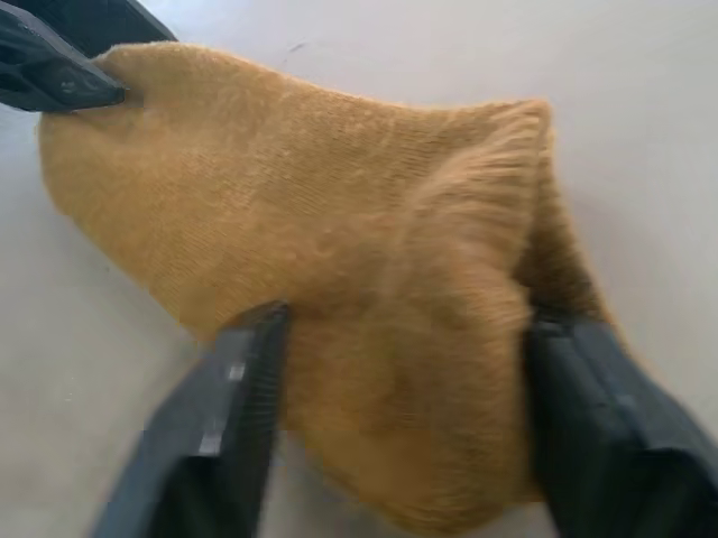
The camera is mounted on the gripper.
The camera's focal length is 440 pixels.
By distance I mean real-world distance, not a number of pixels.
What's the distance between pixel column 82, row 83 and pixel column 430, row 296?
13.8 cm

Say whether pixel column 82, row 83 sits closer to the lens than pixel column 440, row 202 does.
No

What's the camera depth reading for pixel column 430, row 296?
7.9 cm

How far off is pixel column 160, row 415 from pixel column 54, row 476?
6.8 cm

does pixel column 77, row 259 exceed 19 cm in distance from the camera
No

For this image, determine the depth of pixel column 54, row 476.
10.8 cm

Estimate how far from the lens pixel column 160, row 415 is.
6.5 cm

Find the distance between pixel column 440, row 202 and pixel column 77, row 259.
11.7 cm

